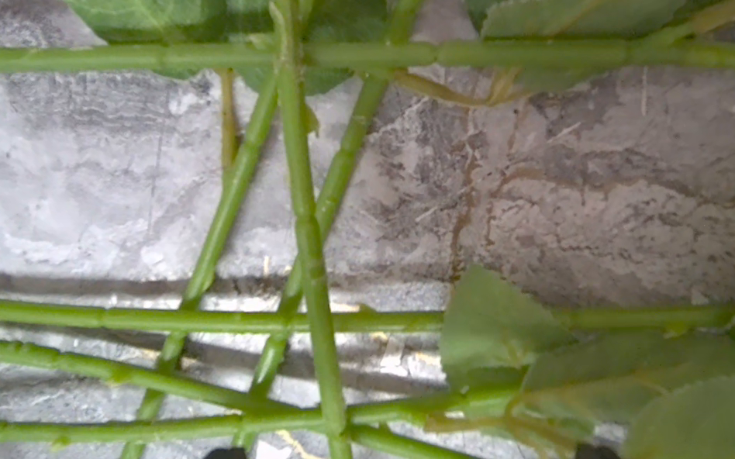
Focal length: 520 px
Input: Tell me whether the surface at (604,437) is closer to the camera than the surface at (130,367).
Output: Yes
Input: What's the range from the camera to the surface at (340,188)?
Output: Approx. 5.1 in
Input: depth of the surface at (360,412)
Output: Approx. 5.3 in
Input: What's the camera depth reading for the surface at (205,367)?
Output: Approx. 6.0 in
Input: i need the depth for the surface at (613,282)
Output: Approx. 5.0 in
